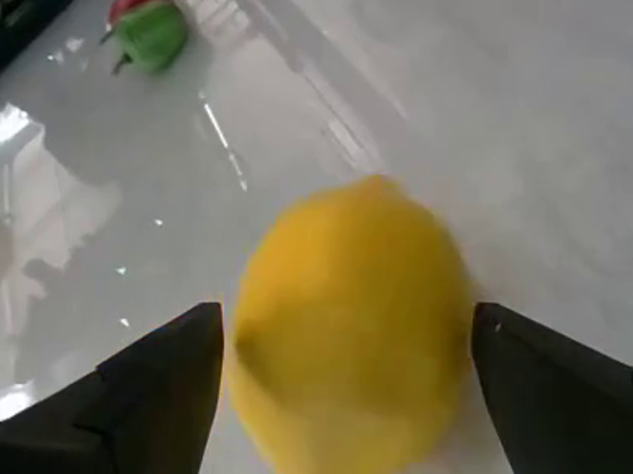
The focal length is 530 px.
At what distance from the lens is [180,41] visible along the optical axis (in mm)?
268

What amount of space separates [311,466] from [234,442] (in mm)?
55

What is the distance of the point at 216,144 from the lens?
0.727 feet

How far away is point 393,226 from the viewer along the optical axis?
4.52 inches

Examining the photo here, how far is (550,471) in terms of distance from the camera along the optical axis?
79 mm

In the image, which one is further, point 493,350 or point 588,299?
point 588,299

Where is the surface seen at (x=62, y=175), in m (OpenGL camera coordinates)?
(-0.136, 0.033, -0.281)

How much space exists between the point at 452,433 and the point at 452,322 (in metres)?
0.031

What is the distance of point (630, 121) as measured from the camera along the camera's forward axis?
0.444 feet

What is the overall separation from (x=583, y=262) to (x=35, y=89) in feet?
1.181

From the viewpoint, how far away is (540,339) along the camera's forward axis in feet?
0.284

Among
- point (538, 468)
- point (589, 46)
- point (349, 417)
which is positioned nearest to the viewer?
point (538, 468)

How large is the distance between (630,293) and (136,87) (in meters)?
0.249

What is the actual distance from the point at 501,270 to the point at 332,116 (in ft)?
0.286

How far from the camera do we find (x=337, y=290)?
104 millimetres

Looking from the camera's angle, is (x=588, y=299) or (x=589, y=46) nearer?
(x=588, y=299)

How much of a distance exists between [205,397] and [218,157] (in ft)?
0.465

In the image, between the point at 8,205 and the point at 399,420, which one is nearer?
the point at 399,420

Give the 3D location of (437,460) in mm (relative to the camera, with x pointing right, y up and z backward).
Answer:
(28, -52, -124)

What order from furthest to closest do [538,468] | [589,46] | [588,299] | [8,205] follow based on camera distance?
[8,205] > [589,46] > [588,299] > [538,468]

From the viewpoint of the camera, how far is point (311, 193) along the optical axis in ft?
0.594

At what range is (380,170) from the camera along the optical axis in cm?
17.0

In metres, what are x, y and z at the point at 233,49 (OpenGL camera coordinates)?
(-0.039, 0.087, -0.247)
